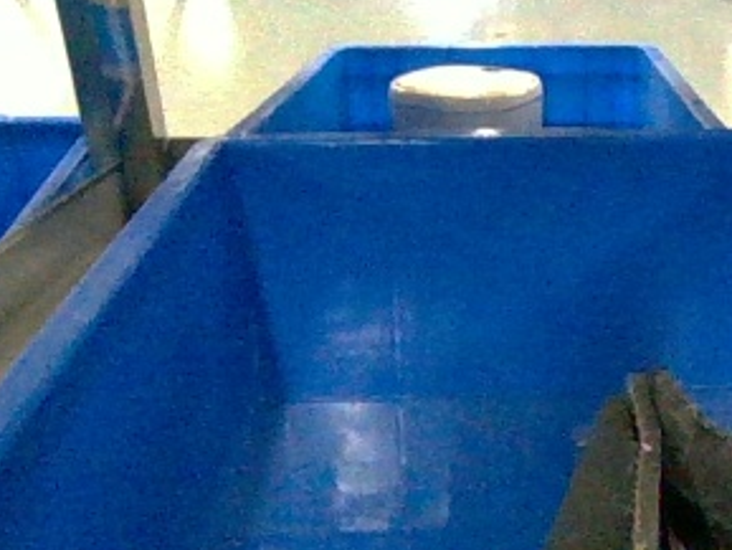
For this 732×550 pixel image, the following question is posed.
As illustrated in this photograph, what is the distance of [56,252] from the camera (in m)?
0.932

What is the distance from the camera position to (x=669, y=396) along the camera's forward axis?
0.303 feet

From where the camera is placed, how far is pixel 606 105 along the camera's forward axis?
3.287 feet

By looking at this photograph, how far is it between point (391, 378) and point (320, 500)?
106mm

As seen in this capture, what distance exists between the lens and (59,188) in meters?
1.072

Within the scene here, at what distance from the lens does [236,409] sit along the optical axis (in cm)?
59.5

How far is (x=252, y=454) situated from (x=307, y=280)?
0.107m

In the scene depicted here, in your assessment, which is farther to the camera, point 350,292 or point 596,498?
point 350,292

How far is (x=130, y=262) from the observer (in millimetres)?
446

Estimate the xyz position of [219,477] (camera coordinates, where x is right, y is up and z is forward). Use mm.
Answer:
(-74, -105, 561)

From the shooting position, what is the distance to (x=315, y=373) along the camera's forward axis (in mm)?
660

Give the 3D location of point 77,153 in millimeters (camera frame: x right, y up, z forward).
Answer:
(-300, 131, 1139)

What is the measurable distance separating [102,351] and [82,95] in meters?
0.720

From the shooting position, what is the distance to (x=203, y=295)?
1.776 feet

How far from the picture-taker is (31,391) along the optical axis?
348mm

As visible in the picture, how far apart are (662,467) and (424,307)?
0.554m

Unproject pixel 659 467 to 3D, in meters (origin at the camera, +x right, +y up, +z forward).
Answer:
(0.024, -0.016, 0.082)

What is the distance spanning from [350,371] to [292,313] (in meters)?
0.053

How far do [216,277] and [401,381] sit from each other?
152 millimetres
